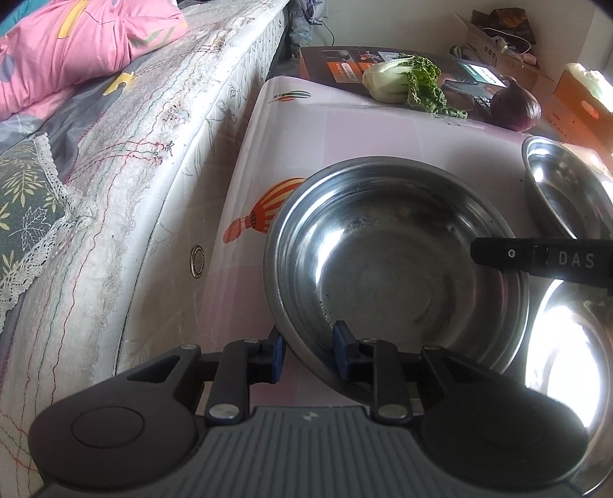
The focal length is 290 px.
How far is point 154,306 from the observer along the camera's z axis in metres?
0.25

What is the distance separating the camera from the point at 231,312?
0.657ft

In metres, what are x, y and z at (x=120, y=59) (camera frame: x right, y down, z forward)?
(-0.326, -0.351, 0.318)

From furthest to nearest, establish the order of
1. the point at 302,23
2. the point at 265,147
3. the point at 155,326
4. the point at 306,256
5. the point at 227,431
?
the point at 302,23, the point at 265,147, the point at 155,326, the point at 306,256, the point at 227,431

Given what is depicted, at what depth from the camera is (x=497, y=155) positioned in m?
0.27

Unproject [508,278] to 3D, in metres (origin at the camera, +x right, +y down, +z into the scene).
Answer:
(0.126, 0.010, 0.148)

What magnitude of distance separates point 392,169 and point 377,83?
10.59 inches

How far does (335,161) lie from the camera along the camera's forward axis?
260mm

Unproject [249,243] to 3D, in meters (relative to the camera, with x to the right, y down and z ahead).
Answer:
(-0.047, -0.015, 0.223)

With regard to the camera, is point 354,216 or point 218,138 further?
point 218,138

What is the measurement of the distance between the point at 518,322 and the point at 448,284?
59mm

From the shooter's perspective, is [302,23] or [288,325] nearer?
[288,325]

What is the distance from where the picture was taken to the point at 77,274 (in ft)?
0.47

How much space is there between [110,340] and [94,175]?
0.448ft

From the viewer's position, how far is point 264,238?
0.727ft

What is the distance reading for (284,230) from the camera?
163mm

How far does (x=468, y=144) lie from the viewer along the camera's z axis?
0.905ft

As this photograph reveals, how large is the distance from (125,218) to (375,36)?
1686mm

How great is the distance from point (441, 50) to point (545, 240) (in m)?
1.75

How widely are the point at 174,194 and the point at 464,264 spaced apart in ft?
0.96

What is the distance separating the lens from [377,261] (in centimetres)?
18.8

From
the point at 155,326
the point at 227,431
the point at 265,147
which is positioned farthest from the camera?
the point at 265,147

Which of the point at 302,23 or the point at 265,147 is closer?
the point at 265,147
